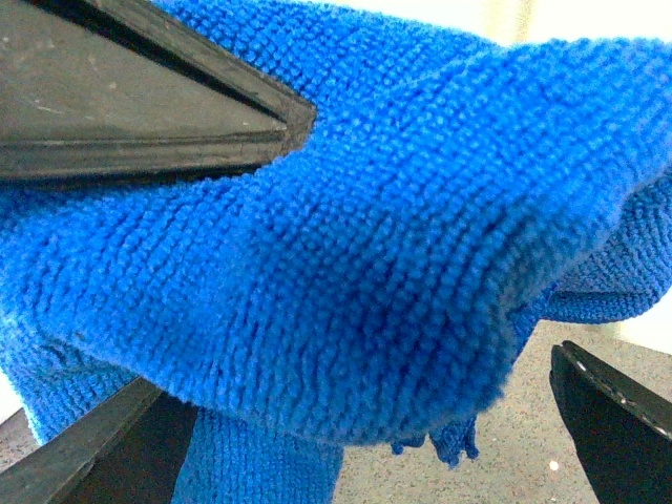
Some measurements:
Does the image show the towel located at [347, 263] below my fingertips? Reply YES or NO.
NO.
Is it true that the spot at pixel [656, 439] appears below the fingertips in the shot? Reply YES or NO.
YES.
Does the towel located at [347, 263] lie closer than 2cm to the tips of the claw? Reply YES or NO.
NO.
